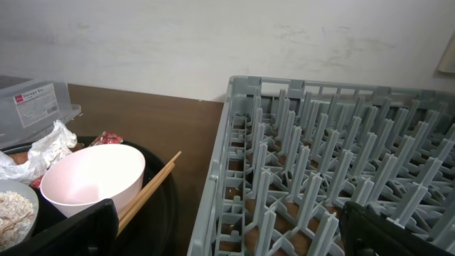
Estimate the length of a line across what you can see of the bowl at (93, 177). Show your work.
Actual span ≈ 11.9 cm
Opposite edges: (41, 177), (142, 183)
Span in pixels = √((142 - 41)² + (183 - 177)²) = 101 px
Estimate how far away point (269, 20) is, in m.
0.528
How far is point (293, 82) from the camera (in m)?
0.526
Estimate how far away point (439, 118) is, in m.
0.501
